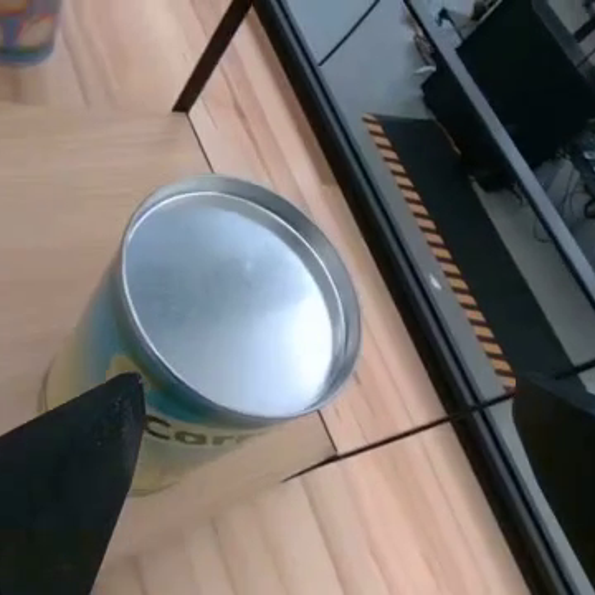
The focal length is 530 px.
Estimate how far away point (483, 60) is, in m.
2.23
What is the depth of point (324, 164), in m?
0.42
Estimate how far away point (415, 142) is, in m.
2.25
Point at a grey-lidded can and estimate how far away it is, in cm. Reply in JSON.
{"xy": [222, 314], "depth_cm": 13.1}
